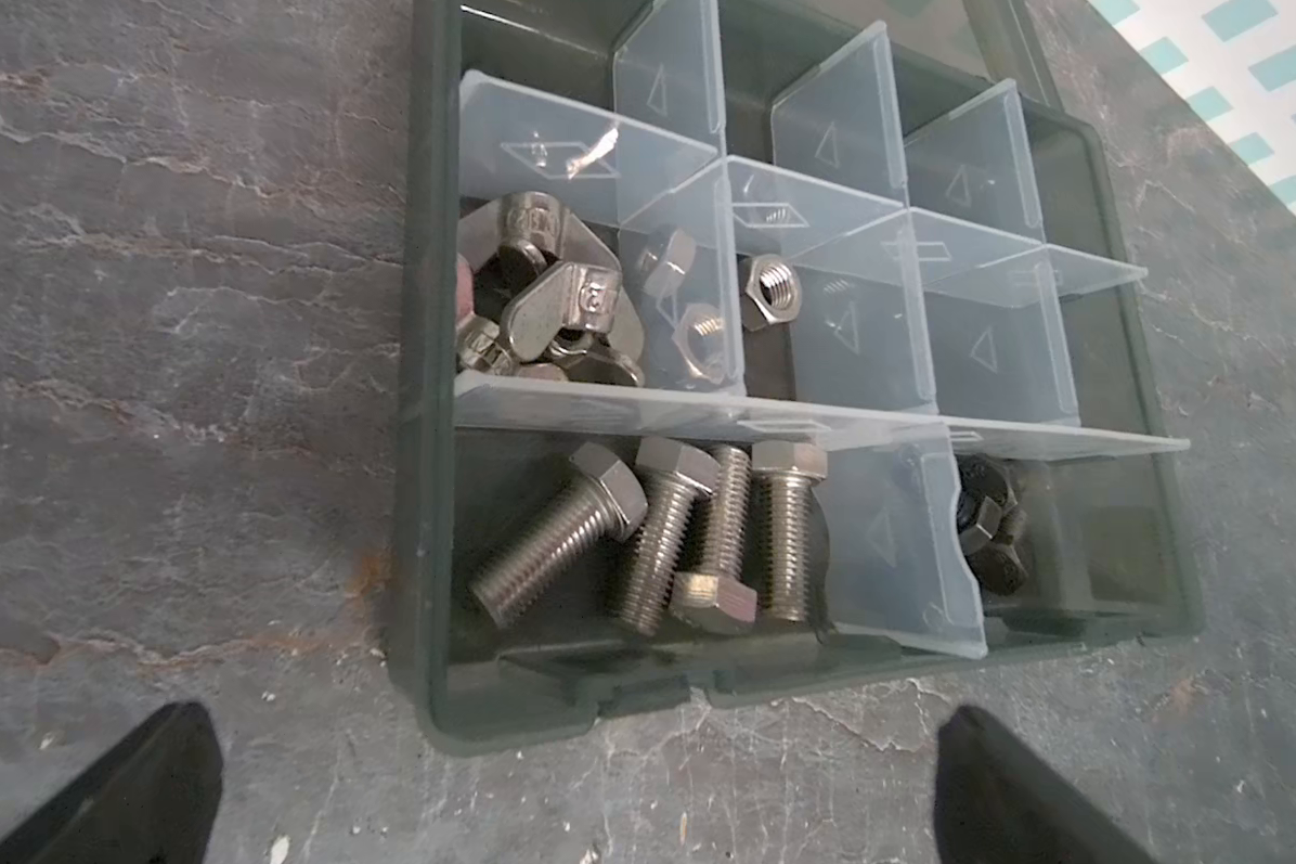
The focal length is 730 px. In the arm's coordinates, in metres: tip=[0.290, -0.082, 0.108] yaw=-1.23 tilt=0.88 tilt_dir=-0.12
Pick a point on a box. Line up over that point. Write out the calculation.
Box: pixel (426, 565)
Going straight down, the gripper lands at: (426, 697)
Offset right in the picture ≈ -0.001 m
Offset up in the picture ≈ 0.023 m
Picture right, in the arm's axes = (cos(yaw), sin(yaw)) = (cos(-1.23), sin(-1.23)) = (0.334, -0.942)
Picture up, in the arm's axes = (-sin(yaw), cos(yaw)) = (0.942, 0.334)
Move = offset right · picture right + offset up · picture up = -0.001 · (0.334, -0.942) + 0.023 · (0.942, 0.334) = (0.021, 0.009) m
Target = tip + move = (0.290, -0.082) + (0.021, 0.009) = (0.311, -0.073) m
Distance to move = √(0.021² + 0.009²) = 0.023 m
Lined up before the move (within 0.02 m)? 0.023 ≥ 0.02, so no
